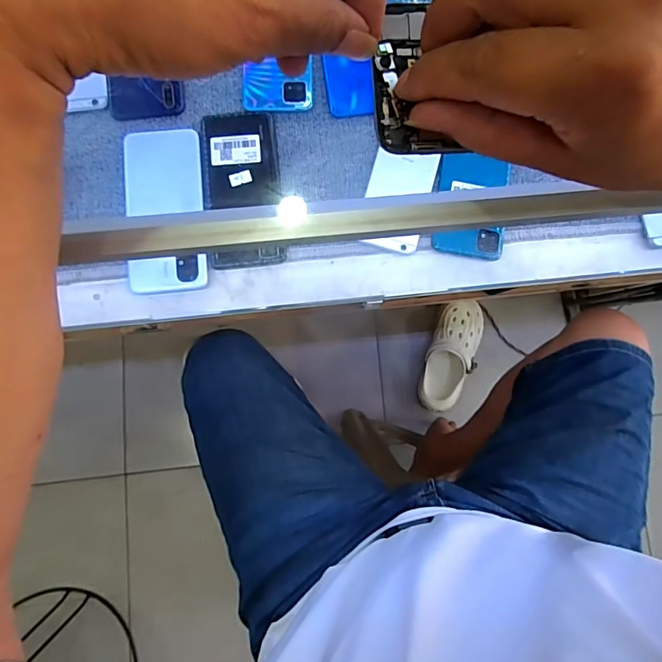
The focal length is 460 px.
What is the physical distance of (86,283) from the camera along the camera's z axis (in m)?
0.473

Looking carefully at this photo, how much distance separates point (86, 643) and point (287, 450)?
0.802 metres

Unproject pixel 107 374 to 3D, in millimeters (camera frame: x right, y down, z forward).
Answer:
(-492, 87, 1089)

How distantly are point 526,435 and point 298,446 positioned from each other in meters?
0.292

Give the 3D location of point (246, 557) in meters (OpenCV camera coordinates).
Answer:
(-0.092, 0.253, 0.569)

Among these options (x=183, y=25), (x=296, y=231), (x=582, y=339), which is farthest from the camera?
(x=582, y=339)

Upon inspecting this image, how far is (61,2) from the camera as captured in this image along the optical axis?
0.377 ft

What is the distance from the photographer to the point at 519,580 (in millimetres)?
319

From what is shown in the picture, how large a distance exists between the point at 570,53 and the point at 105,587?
126.0 cm

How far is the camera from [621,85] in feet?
0.392

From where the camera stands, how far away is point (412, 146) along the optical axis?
0.193 m

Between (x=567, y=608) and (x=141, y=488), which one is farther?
(x=141, y=488)

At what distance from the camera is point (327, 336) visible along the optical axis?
44.38 inches

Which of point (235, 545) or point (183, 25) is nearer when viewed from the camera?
point (183, 25)

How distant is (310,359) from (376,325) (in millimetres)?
179

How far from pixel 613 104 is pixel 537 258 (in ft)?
1.245

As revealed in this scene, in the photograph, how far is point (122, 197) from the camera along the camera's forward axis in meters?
0.476

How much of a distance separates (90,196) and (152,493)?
0.818 metres

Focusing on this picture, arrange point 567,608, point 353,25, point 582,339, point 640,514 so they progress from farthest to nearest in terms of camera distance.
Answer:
1. point 582,339
2. point 640,514
3. point 567,608
4. point 353,25

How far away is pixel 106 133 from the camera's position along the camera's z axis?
1.563 ft

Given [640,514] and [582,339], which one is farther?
[582,339]

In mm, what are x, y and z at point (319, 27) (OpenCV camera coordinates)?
(-4, -112, 159)

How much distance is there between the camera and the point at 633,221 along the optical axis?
1.528 feet
